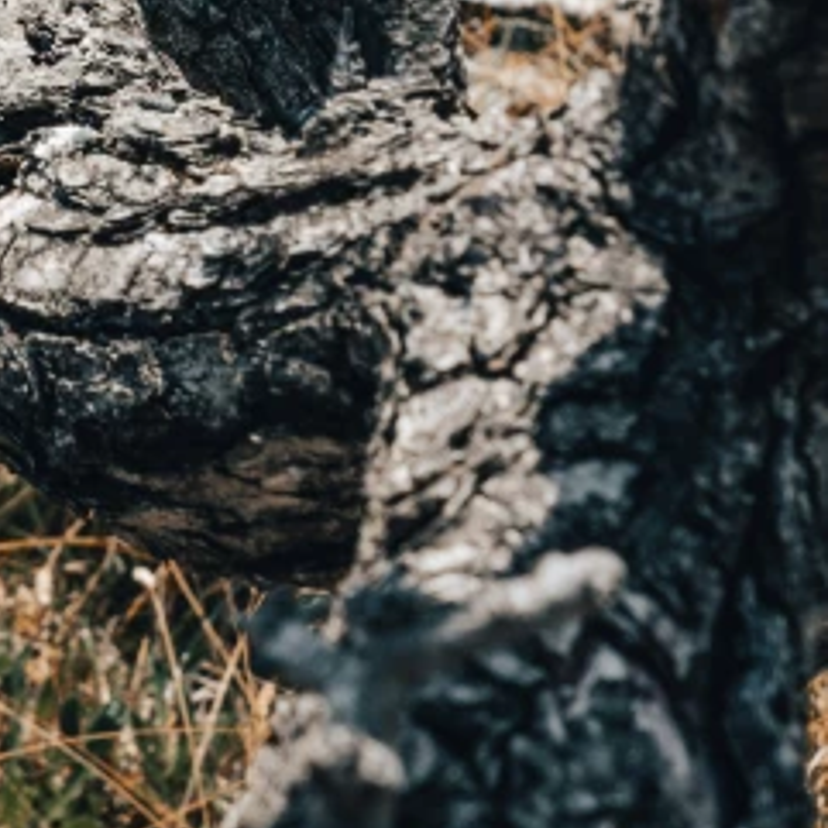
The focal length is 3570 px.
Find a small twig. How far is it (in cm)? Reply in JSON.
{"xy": [427, 640], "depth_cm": 114.2}
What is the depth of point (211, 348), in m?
1.37
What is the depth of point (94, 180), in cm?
141.4
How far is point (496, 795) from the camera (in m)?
1.20
